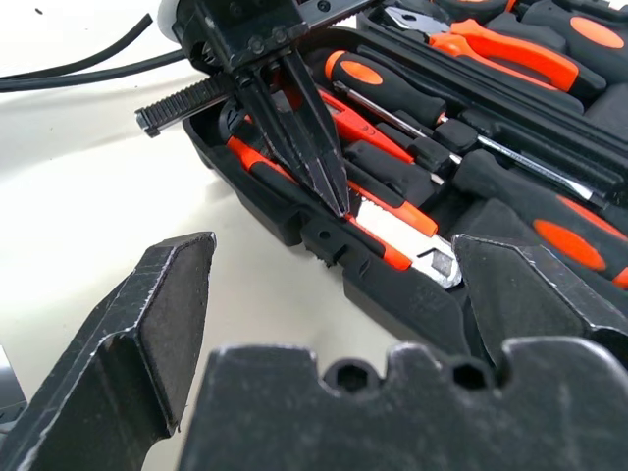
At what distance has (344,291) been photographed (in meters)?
0.17

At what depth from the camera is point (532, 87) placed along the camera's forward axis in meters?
0.22

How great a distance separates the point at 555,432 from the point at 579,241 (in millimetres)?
158

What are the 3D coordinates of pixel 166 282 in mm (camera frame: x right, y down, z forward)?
(-26, 9, 71)

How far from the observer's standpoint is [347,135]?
0.22 m

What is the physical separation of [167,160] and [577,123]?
0.761 ft

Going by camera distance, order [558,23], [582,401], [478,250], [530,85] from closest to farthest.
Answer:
1. [582,401]
2. [478,250]
3. [530,85]
4. [558,23]

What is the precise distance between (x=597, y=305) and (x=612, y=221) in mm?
163

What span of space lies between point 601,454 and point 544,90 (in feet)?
0.76

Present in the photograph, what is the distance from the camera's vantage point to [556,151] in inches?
7.97

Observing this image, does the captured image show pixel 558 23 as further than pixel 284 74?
Yes

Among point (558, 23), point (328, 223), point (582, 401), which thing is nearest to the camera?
point (582, 401)

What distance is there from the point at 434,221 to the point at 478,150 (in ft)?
0.15

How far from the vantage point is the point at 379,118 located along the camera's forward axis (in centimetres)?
22.7

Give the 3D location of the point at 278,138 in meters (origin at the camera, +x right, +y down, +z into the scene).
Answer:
(-0.014, -0.042, 0.173)

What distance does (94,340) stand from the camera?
0.06 metres

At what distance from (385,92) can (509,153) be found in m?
0.08

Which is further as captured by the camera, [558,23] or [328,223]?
[558,23]

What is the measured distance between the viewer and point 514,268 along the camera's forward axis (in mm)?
77

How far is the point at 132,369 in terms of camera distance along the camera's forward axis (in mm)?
62

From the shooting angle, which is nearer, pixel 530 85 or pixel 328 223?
pixel 328 223

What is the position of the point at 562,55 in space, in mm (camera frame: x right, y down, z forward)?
(158, -112, 240)

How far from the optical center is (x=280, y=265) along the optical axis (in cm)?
19.4
